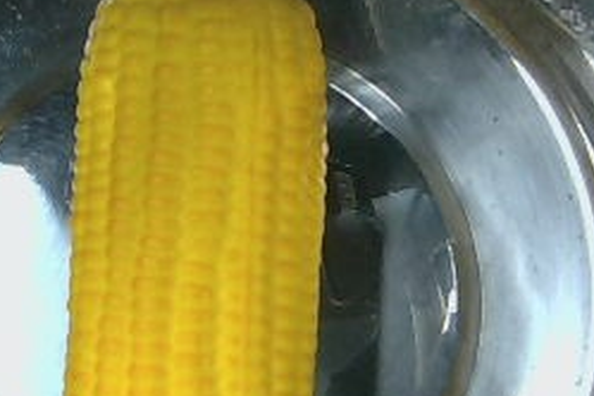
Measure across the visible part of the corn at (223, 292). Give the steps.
Real size ≈ 4.7 cm
Edges: (73, 286), (316, 297)
Size in pixels = sqrt((316 - 73)^2 + (297 - 286)^2) = 243 px
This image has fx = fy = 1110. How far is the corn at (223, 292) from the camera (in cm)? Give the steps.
Distance from the camera = focal length * real size / size in pixels = 1110 * 4.7 / 243 = 21.5 cm
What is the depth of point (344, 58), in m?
0.255
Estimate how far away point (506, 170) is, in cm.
24.9
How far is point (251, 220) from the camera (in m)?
0.208
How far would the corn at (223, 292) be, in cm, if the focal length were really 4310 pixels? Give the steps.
Distance from the camera = focal length * real size / size in pixels = 4310 * 4.7 / 243 = 83.4 cm
